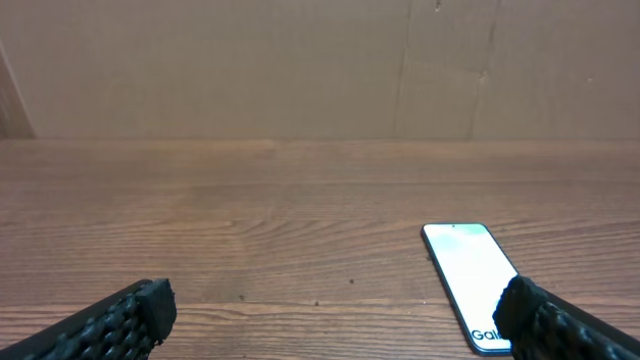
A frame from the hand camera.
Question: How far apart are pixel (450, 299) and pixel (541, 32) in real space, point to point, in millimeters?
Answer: The estimated distance from pixel (541, 32) to pixel (450, 299) is 488 mm.

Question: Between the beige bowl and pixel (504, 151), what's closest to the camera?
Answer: I don't see any beige bowl in this image.

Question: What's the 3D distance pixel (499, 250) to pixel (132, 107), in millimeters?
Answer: A straight line from pixel (499, 250) to pixel (132, 107) would be 603 mm long.

